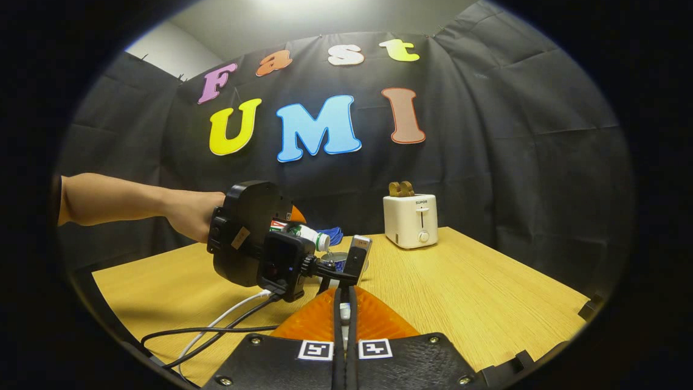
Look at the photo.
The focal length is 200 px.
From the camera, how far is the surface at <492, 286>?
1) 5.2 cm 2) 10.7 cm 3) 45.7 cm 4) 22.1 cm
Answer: 4)
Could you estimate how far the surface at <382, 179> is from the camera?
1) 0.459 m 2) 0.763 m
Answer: 2)
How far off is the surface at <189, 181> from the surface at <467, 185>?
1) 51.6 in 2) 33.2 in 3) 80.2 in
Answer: 1)
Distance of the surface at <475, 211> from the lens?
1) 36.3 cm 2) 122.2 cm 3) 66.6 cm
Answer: 3)
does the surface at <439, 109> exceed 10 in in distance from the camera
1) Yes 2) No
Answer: 1)
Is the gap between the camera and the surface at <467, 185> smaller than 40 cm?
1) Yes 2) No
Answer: 2)
